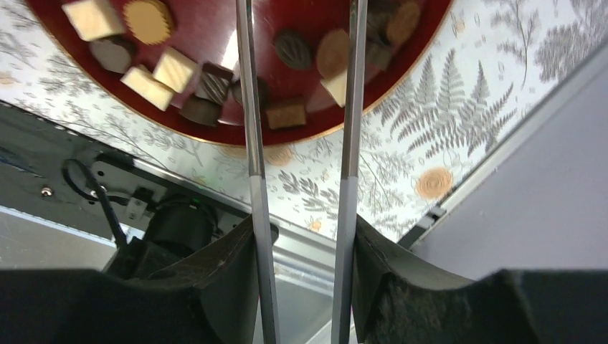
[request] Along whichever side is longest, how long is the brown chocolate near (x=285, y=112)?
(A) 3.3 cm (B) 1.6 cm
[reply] A
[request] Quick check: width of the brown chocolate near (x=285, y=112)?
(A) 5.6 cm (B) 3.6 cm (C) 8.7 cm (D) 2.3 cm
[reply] D
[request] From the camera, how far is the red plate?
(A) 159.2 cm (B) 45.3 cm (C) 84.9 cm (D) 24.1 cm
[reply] D
